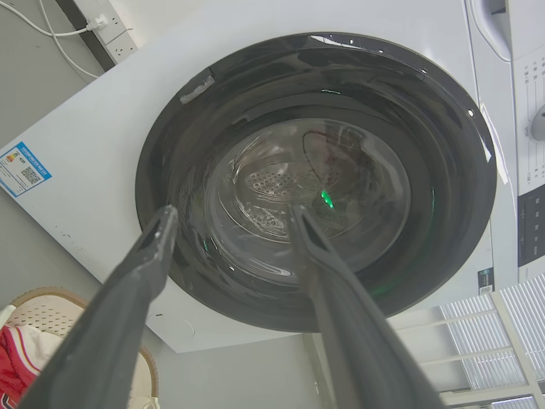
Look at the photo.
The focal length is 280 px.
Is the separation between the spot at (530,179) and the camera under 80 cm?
Yes.
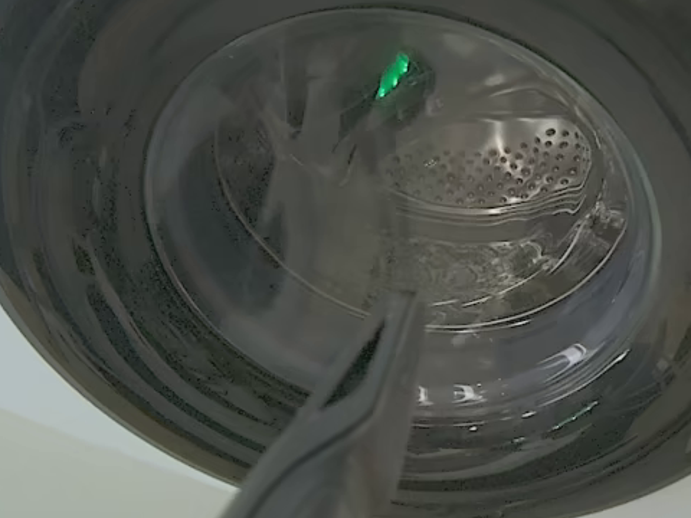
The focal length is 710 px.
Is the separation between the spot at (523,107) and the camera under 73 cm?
Yes.
